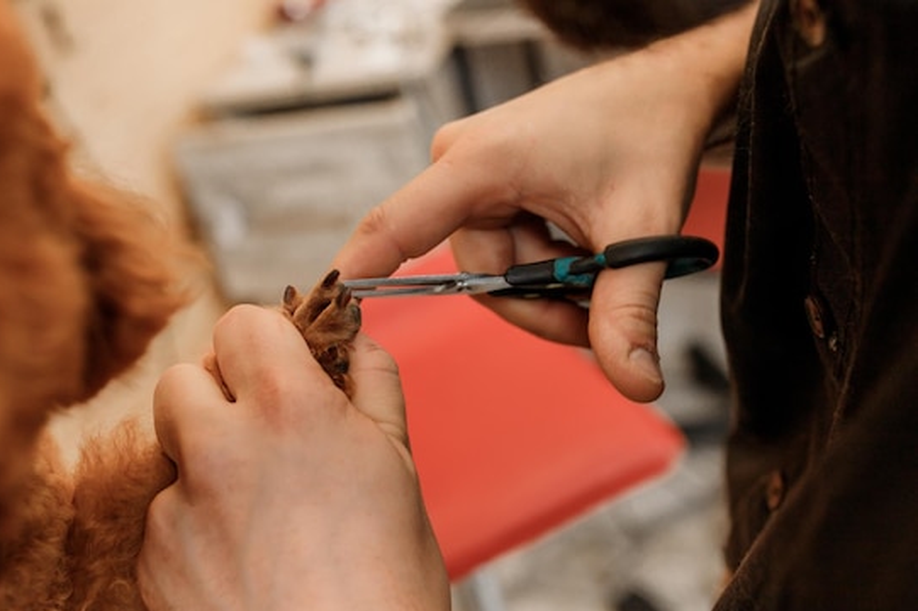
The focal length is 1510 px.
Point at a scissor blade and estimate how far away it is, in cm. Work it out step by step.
Location: (425, 285)
Edge pixels: (347, 287), (506, 282)
Apparent size = sqrt((506 - 347)**2 + (287 - 282)**2) = 159 px
True size ~ 7.0 cm
Depth = focal length * true size / apparent size = 1510 * 7.0 / 159 = 66.5 cm
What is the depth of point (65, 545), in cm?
60.5
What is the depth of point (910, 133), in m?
0.49
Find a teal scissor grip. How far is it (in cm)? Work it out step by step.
Location: (611, 258)
Edge pixels: (491, 292), (716, 246)
Apparent size = sqrt((716 - 491)**2 + (292 - 246)**2) = 230 px
True size ~ 10.1 cm
Depth = focal length * true size / apparent size = 1510 * 10.1 / 230 = 66.3 cm
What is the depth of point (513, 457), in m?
0.90
